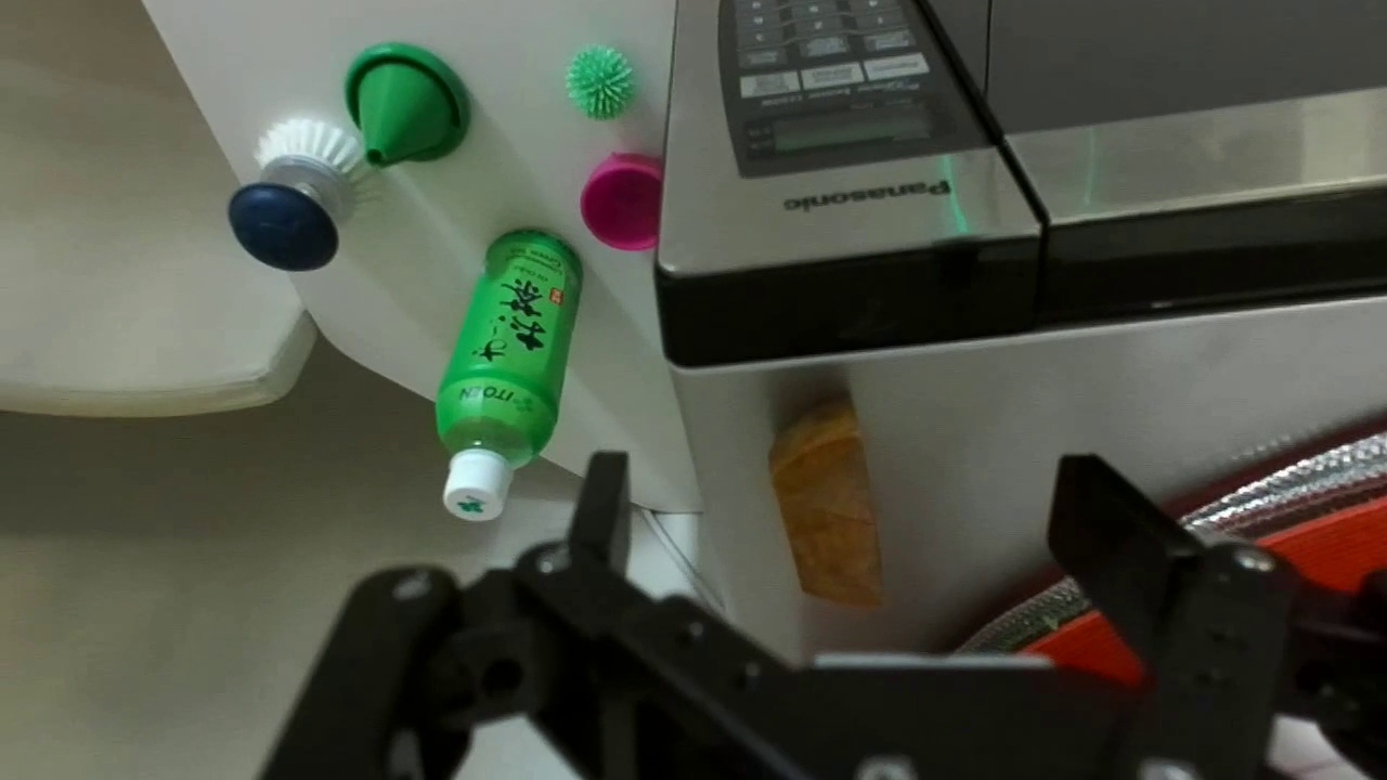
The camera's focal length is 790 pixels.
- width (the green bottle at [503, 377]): 6.3cm
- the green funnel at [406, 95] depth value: 44.1cm
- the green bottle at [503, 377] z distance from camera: 43.6cm
